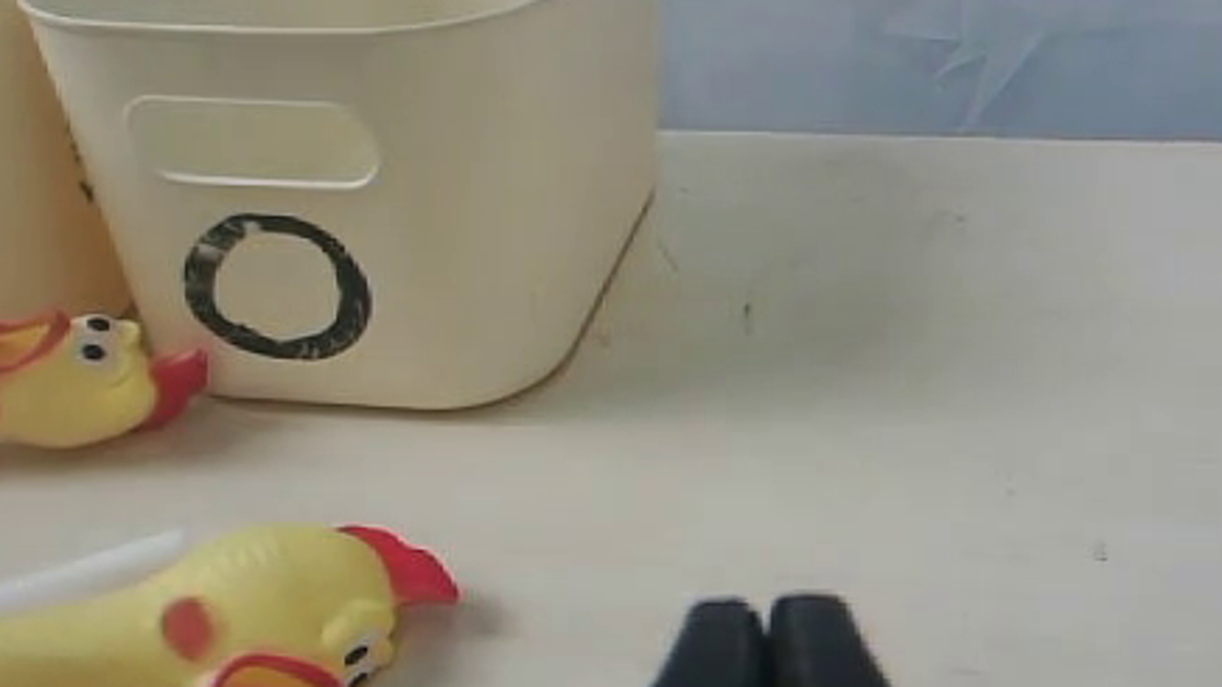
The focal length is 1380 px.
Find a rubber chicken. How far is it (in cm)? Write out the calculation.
Position in the image: (57, 379)
Edge pixels: (40, 318), (40, 444)
Size in the image = 444 - 318 = 126 px
Physical size ~ 4.2 cm
Depth = focal length * physical size / size in the image = 1380 * 4.2 / 126 = 46.0 cm
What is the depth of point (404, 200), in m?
0.433
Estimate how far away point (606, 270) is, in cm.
55.9
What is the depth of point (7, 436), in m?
0.455
